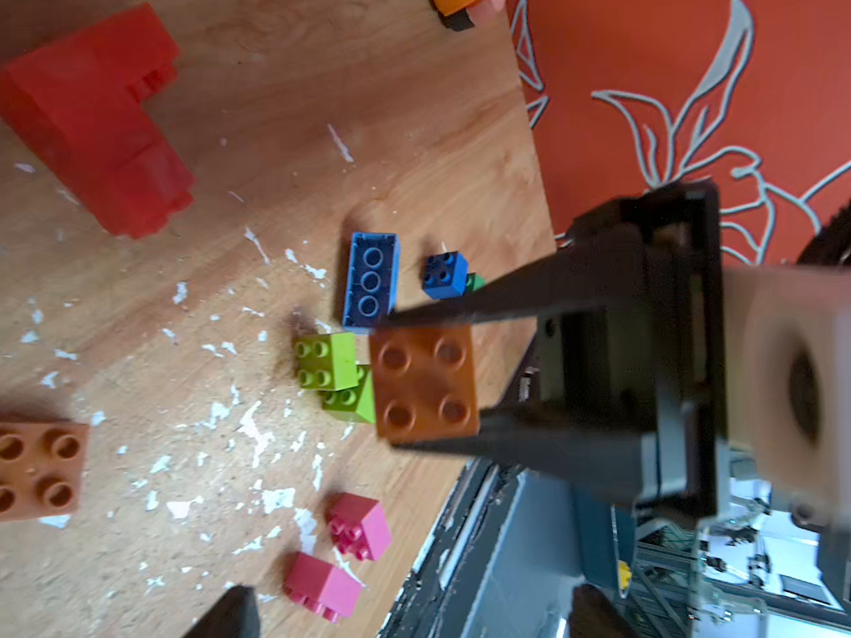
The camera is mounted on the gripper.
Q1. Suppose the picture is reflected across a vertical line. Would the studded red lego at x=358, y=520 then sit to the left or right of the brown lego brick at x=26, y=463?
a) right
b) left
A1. b

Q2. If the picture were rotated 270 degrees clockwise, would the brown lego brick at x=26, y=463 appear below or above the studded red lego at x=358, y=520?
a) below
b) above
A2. a

